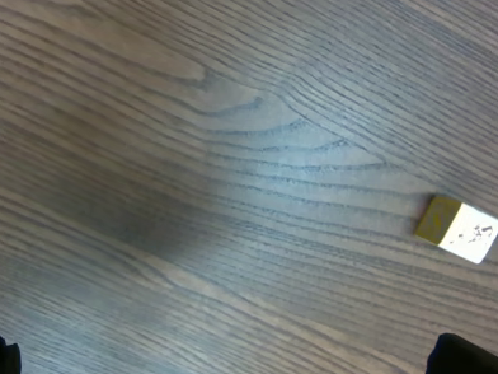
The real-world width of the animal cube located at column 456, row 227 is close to 0.029 m.
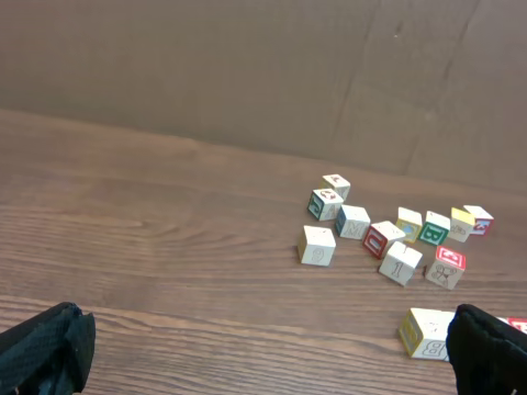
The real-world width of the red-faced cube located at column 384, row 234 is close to 0.040 m.
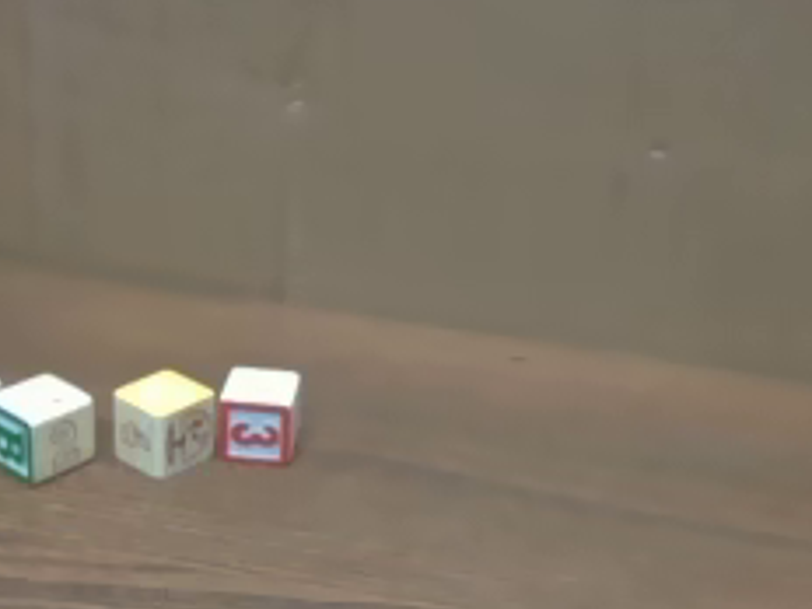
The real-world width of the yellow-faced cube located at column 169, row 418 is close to 0.039 m.
